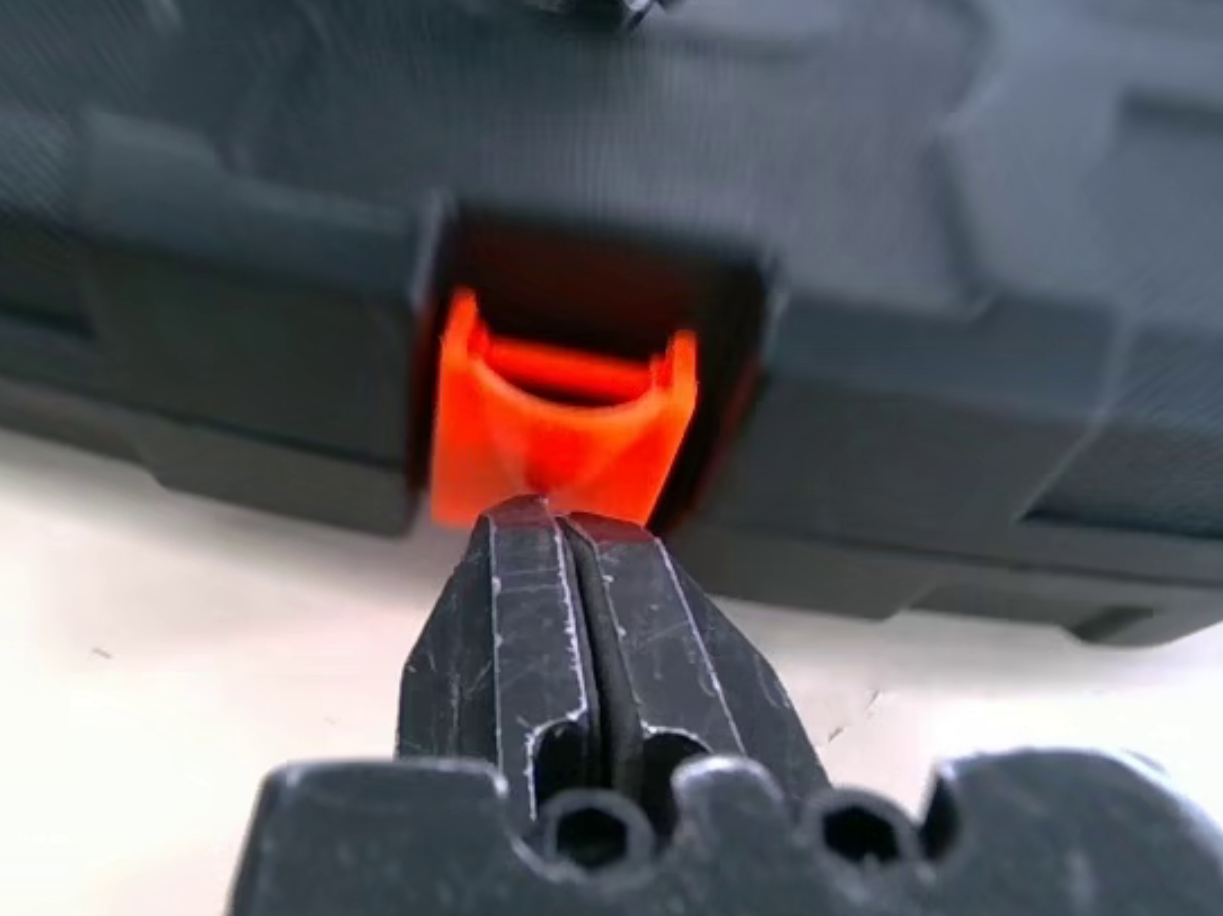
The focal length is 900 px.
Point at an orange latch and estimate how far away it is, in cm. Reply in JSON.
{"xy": [565, 434], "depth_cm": 8.8}
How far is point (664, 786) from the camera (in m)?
0.061
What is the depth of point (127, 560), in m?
0.134
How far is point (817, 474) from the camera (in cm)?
10.1
